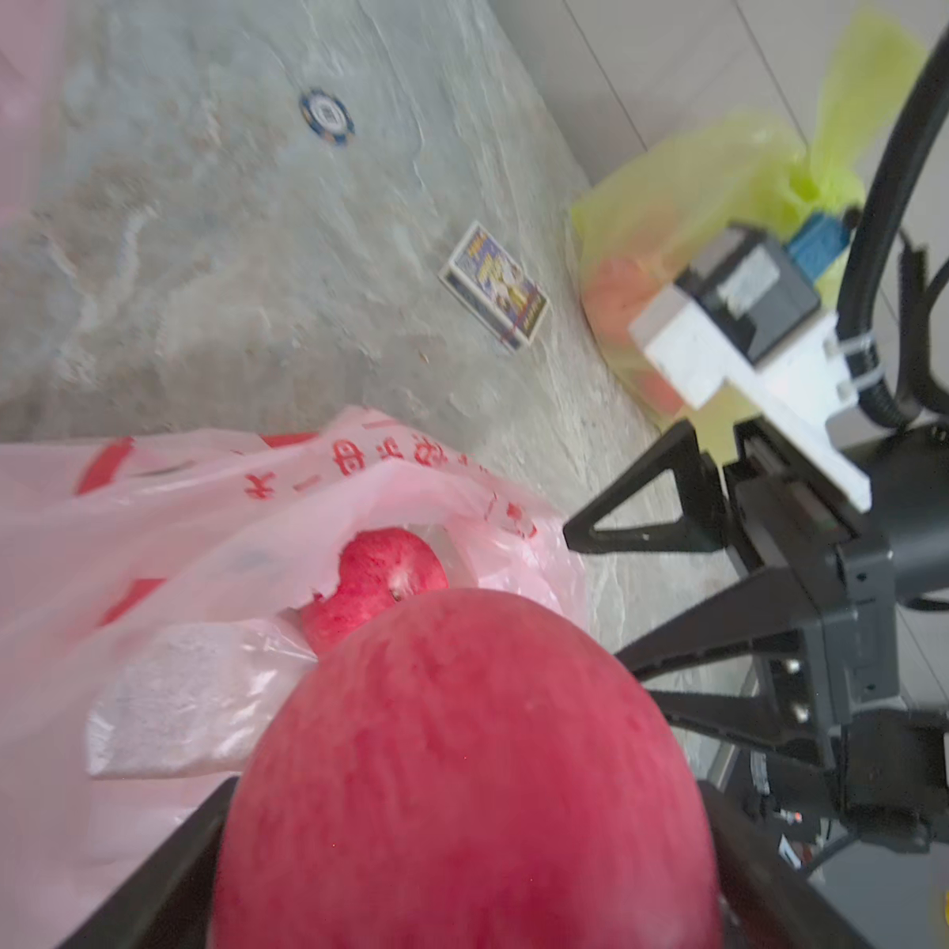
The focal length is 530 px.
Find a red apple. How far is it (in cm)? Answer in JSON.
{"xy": [466, 799], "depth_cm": 6.4}
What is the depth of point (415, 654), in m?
0.078
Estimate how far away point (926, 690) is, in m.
0.738
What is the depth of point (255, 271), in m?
0.320
